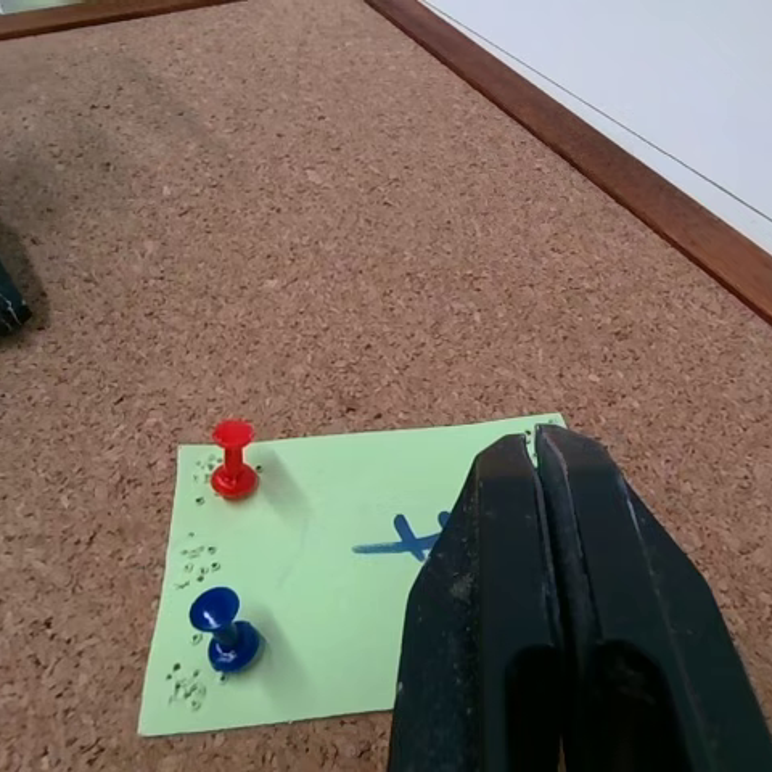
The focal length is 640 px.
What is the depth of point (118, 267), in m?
0.155
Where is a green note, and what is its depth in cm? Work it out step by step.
Position in the image: (234, 539)
Edge pixels: (339, 435), (363, 711)
Size in the image = sqrt((363 - 339)^2 + (711 - 435)^2) = 277 px
Actual size ≈ 5.0 cm
Distance = focal length * actual size / size in the image = 640 * 5.0 / 277 = 11.6 cm
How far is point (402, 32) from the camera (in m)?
0.249
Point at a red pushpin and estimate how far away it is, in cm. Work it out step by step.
Position in the image: (234, 481)
Edge pixels: (234, 420), (234, 499)
Size in the image = 499 - 420 = 79 px
Actual size ≈ 1.5 cm
Distance = focal length * actual size / size in the image = 640 * 1.5 / 79 = 12.2 cm
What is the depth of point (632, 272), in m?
0.159
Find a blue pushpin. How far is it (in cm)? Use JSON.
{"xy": [234, 644], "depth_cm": 9.6}
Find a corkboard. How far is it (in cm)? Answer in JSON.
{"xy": [256, 213], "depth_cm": 17.0}
